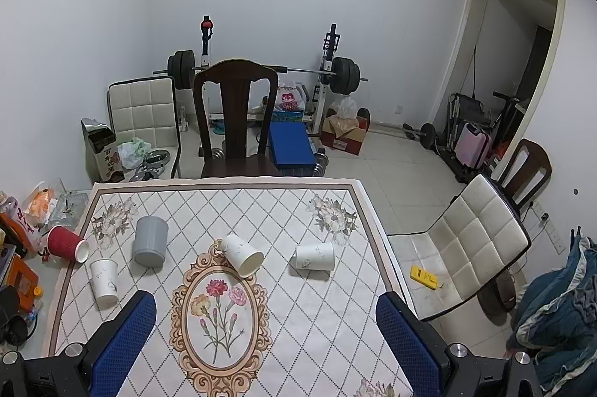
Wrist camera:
(1) An arrow in the image starts at the red cup @ (63,244) and ends at the white paper cup @ (245,258). Ignoring vertical movement, which way does it point, right or left?
[A] right
[B] left
Solution: A
(2) On a mirror-reversed display of this view, which side of the white paper cup @ (245,258) would the red cup @ (63,244) show up on, right or left?
[A] left
[B] right
Solution: B
